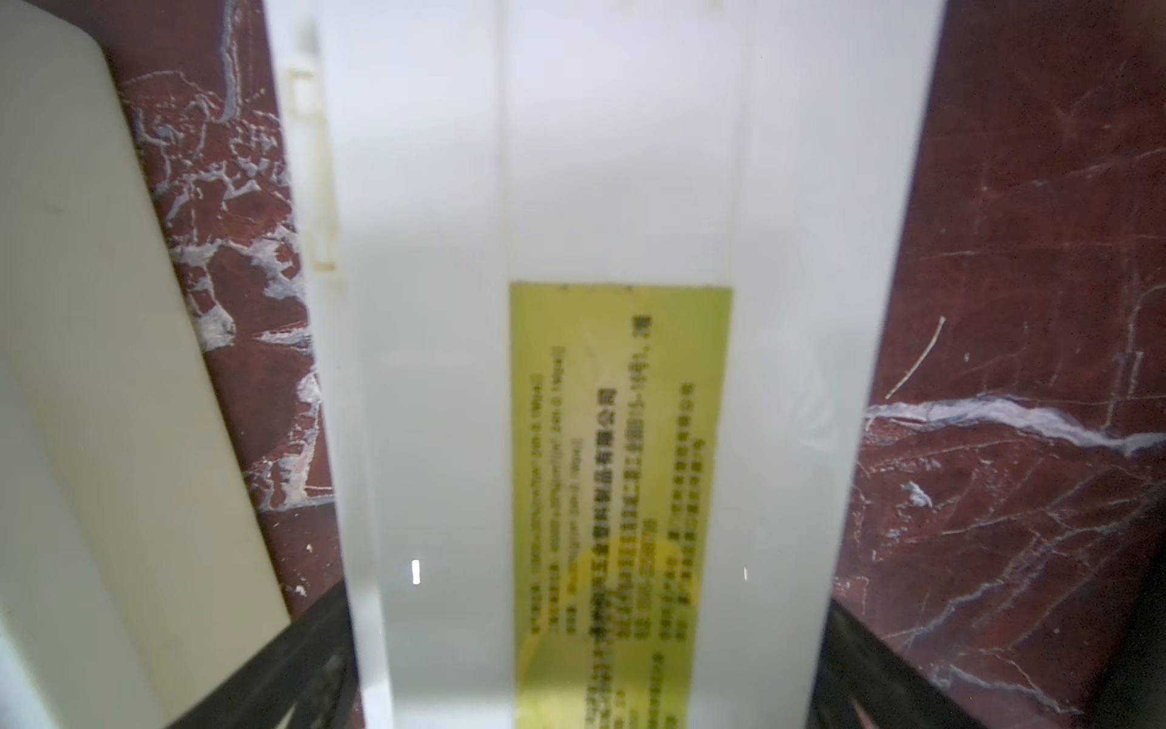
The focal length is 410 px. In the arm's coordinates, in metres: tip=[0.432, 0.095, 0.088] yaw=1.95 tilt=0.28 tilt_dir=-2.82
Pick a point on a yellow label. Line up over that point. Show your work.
Yellow label: at (617, 353)
Going straight down, the gripper lands at: (572, 456)
Gap right in the image ≈ 0.005 m
Gap up in the image ≈ 0.057 m
Image right, in the arm's axes = (cos(yaw), sin(yaw)) = (cos(1.95), sin(1.95)) = (-0.370, 0.929)
Image up, in the arm's axes = (-sin(yaw), cos(yaw)) = (-0.929, -0.370)
Move = gap right × image right + gap up × image up = 0.005 × (-0.370, 0.929) + 0.057 × (-0.929, -0.370) = (-0.055, -0.016) m
Goal = tip + move = (0.432, 0.095) + (-0.055, -0.016) = (0.377, 0.079) m
Length of the move = √((-0.055)² + (-0.016)²) = 0.057 m
Lined up to begin with (within 0.02 m)? 0.057 ≥ 0.02, so no
